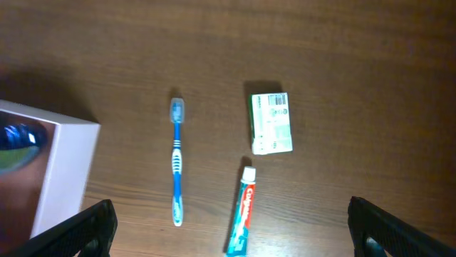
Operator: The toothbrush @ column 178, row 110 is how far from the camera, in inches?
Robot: 13.0 in
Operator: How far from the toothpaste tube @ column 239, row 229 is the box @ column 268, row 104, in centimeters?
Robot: 18.8 cm
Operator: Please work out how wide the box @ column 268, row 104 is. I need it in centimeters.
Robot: 5.6 cm
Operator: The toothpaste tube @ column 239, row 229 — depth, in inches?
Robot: 13.4 in
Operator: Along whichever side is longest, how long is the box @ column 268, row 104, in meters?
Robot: 0.085 m
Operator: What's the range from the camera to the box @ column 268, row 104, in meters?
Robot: 0.331 m
